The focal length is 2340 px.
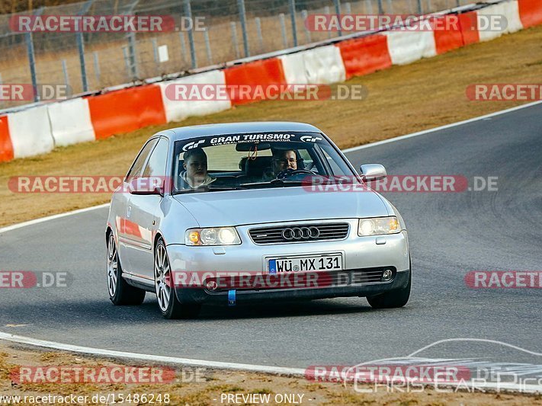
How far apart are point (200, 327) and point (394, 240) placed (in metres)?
1.61

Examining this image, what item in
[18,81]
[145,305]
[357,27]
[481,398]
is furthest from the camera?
[357,27]

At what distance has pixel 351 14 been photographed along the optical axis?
60.6m

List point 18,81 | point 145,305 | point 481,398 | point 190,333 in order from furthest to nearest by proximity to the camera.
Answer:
point 18,81, point 145,305, point 190,333, point 481,398

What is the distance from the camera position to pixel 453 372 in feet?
40.9

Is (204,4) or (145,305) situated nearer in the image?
(145,305)

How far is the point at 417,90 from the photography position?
52575 millimetres

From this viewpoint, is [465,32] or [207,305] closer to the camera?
[207,305]

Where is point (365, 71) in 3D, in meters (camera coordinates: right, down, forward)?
(2.34, -3.24, 57.88)

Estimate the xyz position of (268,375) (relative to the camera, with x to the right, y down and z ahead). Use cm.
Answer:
(-1, 96, 1295)

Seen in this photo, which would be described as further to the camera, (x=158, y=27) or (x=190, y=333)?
(x=158, y=27)

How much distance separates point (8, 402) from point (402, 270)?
5.52 meters

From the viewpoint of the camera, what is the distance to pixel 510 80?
166 ft

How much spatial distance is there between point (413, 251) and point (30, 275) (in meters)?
3.99

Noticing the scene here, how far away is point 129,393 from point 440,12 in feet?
171

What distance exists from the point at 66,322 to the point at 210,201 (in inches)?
64.8

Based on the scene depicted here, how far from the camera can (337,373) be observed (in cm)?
1283

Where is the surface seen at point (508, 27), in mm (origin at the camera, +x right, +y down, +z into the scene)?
(6483, -4779, 63837)

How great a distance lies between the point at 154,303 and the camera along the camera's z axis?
69.4 ft

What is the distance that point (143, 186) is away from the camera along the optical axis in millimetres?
19184

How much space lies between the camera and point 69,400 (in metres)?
12.2

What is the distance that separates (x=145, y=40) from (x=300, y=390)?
41.1 meters

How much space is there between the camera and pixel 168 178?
62.2 feet
